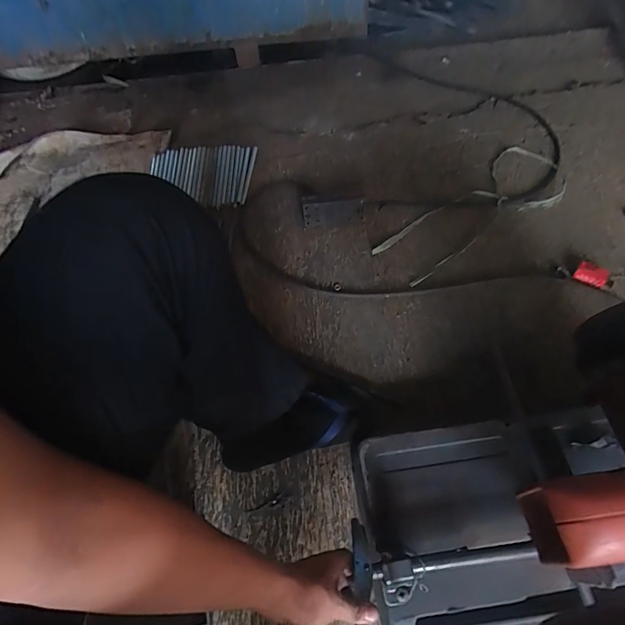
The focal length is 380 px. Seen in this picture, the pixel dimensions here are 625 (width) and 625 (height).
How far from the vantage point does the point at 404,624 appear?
0.450m

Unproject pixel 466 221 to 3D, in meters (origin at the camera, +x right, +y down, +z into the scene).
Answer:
(0.327, -0.193, 0.811)

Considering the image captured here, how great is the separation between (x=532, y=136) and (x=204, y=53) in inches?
35.32

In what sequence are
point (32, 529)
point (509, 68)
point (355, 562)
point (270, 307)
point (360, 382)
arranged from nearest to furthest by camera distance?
point (32, 529), point (355, 562), point (360, 382), point (270, 307), point (509, 68)

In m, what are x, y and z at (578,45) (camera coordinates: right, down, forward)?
(0.773, -0.778, 1.112)

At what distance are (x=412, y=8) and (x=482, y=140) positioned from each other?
19.29 inches

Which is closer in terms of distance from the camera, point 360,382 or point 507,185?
point 360,382

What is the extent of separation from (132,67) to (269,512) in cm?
128.6

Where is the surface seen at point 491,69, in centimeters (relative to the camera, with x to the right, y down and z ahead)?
(51.0, -69.3, 109.1)

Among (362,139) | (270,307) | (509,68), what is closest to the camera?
(270,307)

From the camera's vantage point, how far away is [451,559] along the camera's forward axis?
0.451 m

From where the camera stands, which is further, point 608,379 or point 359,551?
point 359,551

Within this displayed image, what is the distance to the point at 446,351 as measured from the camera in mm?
683

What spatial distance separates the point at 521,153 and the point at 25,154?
1303 millimetres

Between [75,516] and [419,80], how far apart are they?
1215 millimetres

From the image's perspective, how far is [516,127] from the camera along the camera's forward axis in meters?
0.932

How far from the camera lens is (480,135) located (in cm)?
92.5

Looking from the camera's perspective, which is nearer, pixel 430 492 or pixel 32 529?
pixel 32 529

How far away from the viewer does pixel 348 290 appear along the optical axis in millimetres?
760

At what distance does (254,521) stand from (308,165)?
2.514 ft

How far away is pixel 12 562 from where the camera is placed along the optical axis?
22.0 centimetres

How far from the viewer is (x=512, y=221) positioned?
808 mm

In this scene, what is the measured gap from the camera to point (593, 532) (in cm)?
15.6
